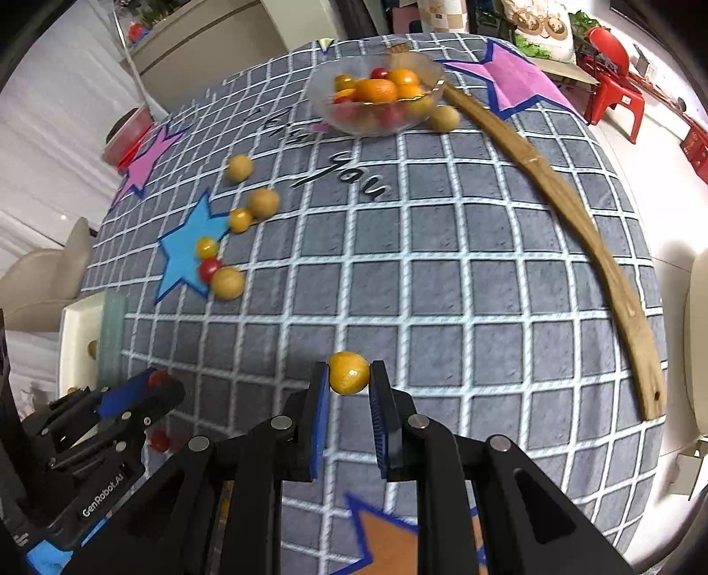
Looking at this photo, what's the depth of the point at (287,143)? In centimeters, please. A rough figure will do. 24 cm
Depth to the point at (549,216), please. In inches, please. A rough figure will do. 6 in
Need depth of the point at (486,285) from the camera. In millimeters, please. 155 mm
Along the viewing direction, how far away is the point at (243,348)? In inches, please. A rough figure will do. 7 in
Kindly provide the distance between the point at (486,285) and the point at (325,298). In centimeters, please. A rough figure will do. 11 cm
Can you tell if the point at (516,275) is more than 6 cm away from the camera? yes
